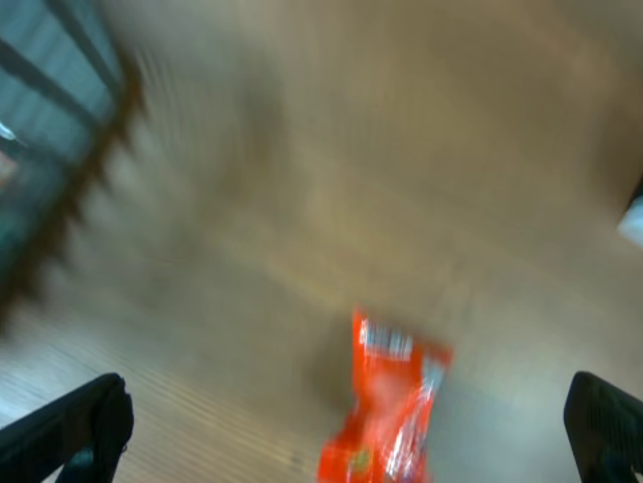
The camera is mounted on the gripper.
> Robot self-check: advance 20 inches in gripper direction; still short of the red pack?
No.
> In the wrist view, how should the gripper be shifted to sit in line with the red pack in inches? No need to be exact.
Right: 1 inch / down: 10 inches.
